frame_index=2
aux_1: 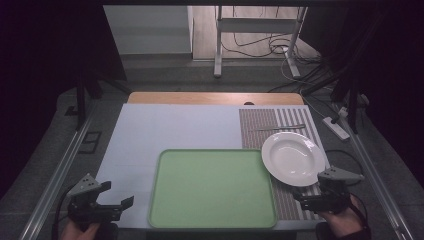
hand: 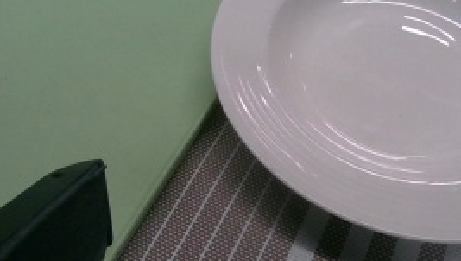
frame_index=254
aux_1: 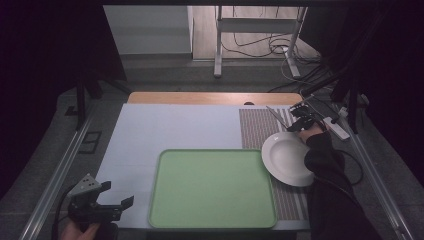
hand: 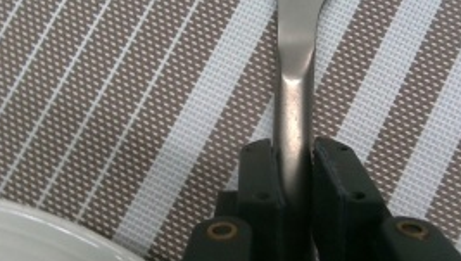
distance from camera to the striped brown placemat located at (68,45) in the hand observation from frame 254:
120 millimetres
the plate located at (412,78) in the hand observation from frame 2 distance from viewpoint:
214 millimetres
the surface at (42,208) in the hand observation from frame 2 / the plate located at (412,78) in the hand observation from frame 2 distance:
206 millimetres
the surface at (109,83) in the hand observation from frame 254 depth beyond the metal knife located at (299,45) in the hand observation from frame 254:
23 millimetres
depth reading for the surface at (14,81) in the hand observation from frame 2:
249 millimetres
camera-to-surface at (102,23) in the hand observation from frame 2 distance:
269 millimetres
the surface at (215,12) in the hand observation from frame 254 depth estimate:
118 millimetres
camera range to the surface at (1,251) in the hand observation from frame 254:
80 millimetres
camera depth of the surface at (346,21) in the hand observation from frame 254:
114 millimetres
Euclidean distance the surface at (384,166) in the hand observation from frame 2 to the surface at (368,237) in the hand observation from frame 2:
37 millimetres
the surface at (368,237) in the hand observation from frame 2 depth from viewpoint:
177 millimetres
